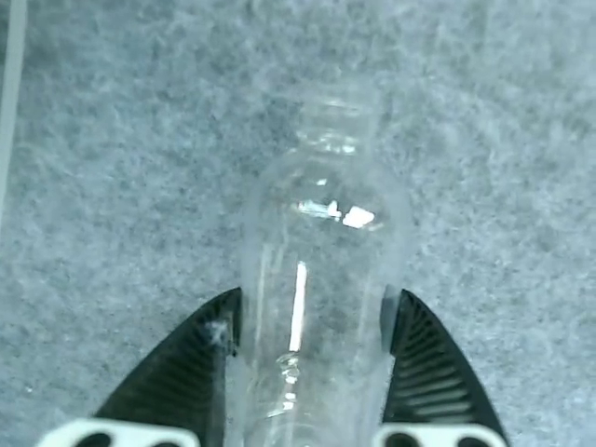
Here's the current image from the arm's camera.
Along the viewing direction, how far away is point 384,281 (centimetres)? Approx. 13 cm
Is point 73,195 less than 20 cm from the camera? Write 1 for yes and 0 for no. 1
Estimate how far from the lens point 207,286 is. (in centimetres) Approx. 13 cm
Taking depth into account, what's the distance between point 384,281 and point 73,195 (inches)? Approx. 4 in
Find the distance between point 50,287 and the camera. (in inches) Approx. 5 in
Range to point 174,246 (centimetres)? Approx. 13 cm
